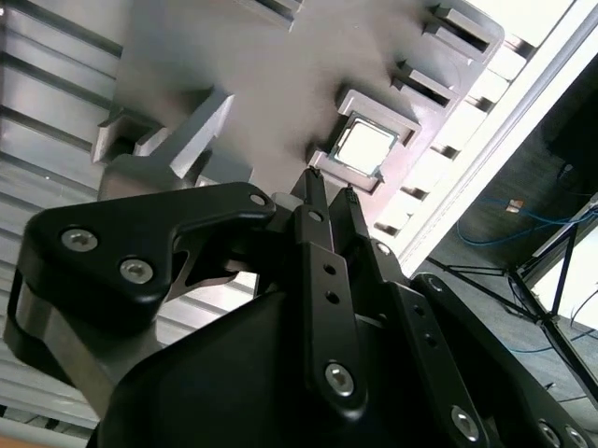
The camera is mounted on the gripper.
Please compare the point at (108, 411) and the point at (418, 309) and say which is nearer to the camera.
point at (108, 411)

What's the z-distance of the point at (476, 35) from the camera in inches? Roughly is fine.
8

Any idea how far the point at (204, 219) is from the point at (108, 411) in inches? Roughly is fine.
2

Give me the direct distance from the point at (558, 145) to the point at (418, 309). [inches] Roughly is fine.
51

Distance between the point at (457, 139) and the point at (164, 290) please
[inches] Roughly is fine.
10

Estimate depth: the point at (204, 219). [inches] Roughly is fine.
4

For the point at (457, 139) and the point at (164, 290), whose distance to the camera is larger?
point at (457, 139)

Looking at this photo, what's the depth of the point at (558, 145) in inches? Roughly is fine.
44

